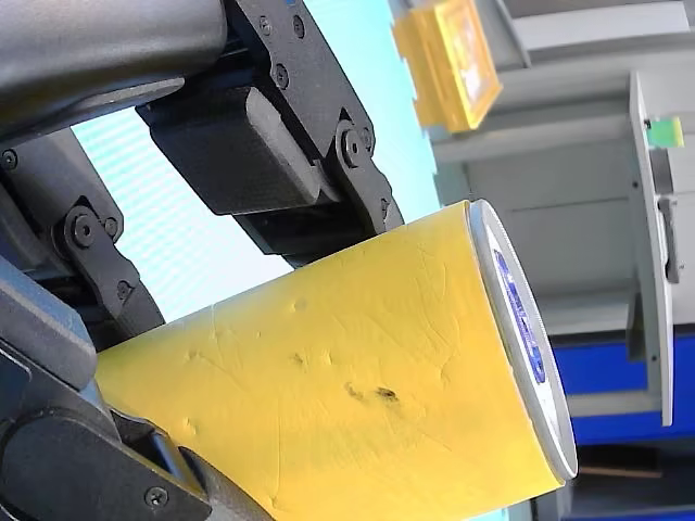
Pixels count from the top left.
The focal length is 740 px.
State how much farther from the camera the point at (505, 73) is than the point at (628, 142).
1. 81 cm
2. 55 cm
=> 1.
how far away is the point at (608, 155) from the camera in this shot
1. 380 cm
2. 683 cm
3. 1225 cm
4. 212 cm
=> 4.
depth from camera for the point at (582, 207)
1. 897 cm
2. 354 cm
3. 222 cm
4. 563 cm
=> 3.
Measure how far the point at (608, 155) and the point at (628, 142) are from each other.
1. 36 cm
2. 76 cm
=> 2.
